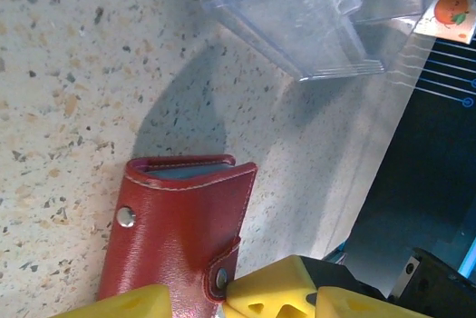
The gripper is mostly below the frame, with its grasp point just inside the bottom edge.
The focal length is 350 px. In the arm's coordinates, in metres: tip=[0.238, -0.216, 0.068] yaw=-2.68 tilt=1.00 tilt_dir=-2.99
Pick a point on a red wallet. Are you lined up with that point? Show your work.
Red wallet: at (176, 226)
Where the gripper would land if lowered vertically: (117, 223)
Gap right in the picture ≈ 0.014 m
Gap up in the picture ≈ -0.007 m
Picture right, in the arm's axes = (cos(yaw), sin(yaw)) = (cos(-2.68), sin(-2.68)) = (-0.895, -0.445)
Picture up, in the arm's axes = (-sin(yaw), cos(yaw)) = (0.445, -0.895)
Move = gap right · picture right + gap up · picture up = 0.014 · (-0.895, -0.445) + (-0.007) · (0.445, -0.895) = (-0.016, 0.000) m
Target = tip + move = (0.238, -0.216) + (-0.016, 0.000) = (0.222, -0.216) m
Distance to move = √((-0.016)² + 0.000²) = 0.016 m
Lined up (within 0.02 m)? 0.016 < 0.02, so yes
